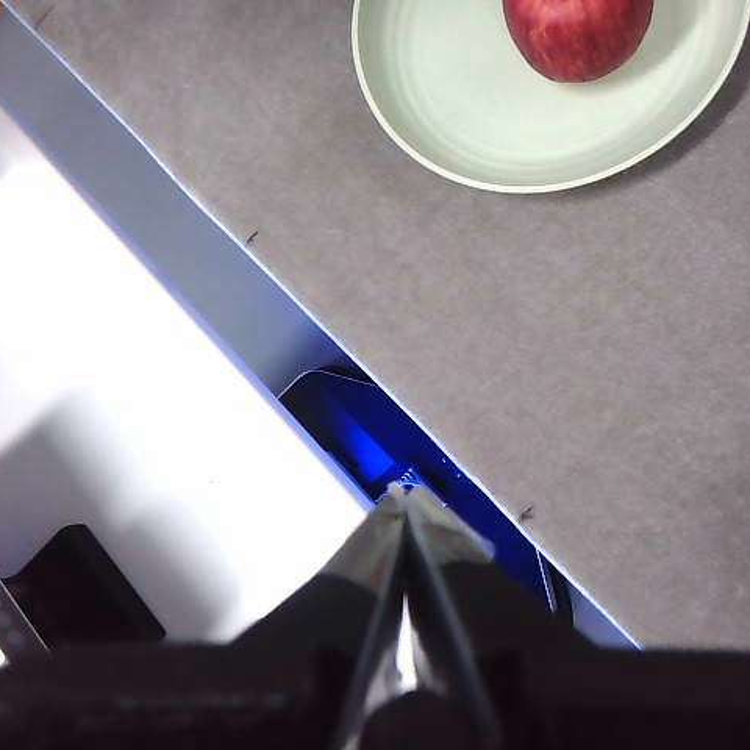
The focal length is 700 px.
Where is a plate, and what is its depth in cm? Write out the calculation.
Position in the image: (474, 110)
Edges: (364, 96), (713, 96)
Size in pixels = 713 − 364 = 349 px
True size ≈ 17.5 cm
Distance from the camera = focal length × true size ÷ size in pixels = 700 × 17.5 ÷ 349 = 35.1 cm
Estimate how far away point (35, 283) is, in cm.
43.5
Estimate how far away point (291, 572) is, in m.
0.378
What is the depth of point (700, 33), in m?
0.356
